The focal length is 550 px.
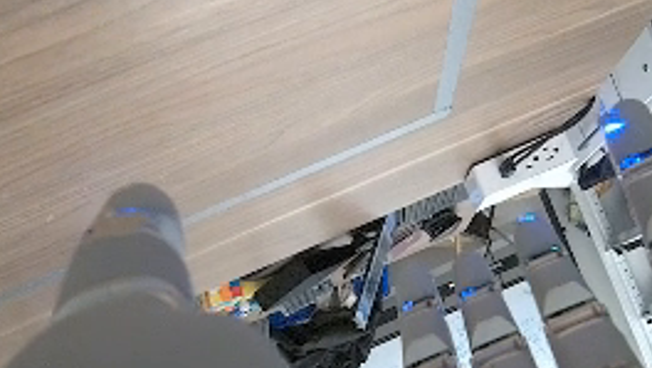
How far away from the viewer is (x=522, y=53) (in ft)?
1.552

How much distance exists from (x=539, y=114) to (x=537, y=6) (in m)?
0.254

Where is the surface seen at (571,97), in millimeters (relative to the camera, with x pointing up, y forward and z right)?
(93, 631, 292)

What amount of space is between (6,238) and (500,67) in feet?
1.337

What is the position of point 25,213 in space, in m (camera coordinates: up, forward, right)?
(-0.023, 0.418, -0.203)

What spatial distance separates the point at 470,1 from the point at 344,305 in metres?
1.443

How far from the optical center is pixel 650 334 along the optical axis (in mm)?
2095

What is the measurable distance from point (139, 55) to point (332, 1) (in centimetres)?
10.6

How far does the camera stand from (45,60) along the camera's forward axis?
29.5 centimetres

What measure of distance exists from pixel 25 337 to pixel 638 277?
226.9 centimetres

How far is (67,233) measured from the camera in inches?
18.31

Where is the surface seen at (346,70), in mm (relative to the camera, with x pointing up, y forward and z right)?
(70, 396, 18)

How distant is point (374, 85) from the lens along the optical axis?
16.93 inches

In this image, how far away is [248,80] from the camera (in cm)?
36.6

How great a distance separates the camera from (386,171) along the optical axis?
0.615 metres

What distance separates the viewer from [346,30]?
35.5 centimetres

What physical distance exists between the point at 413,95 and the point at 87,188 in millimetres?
256

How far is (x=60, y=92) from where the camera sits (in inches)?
12.54
